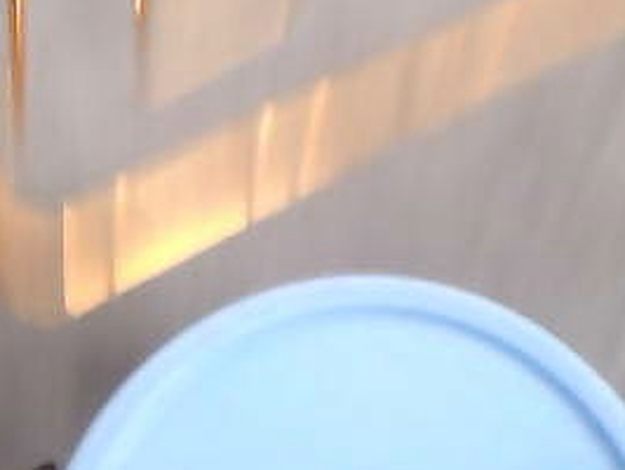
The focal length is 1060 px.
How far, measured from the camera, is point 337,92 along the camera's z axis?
0.295 m

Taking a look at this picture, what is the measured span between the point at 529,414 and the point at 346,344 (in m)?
0.018

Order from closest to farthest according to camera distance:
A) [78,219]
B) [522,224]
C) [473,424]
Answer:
1. [473,424]
2. [78,219]
3. [522,224]

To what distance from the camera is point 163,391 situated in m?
0.095

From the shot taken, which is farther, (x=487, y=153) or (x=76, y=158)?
(x=487, y=153)

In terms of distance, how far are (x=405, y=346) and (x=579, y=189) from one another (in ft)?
0.709

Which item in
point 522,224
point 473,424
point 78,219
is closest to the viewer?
point 473,424

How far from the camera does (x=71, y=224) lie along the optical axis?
0.876 ft

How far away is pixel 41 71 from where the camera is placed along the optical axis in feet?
0.912

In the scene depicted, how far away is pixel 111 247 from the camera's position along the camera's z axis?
267 mm

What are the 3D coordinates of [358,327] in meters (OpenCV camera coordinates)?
(0.004, 0.008, 0.097)

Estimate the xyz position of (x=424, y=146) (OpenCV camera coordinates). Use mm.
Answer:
(31, -24, 295)

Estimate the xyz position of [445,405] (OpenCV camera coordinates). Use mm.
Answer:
(12, 15, 96)

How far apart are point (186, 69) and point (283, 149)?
3.3 centimetres

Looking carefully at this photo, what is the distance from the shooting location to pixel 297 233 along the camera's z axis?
27.9 centimetres

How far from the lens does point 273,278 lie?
10.78 inches

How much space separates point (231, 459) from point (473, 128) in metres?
0.219

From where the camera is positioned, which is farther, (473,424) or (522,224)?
(522,224)

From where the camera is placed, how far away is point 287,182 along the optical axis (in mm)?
283

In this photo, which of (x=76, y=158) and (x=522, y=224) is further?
(x=522, y=224)

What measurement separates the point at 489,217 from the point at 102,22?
0.117m

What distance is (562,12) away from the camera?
0.319 metres
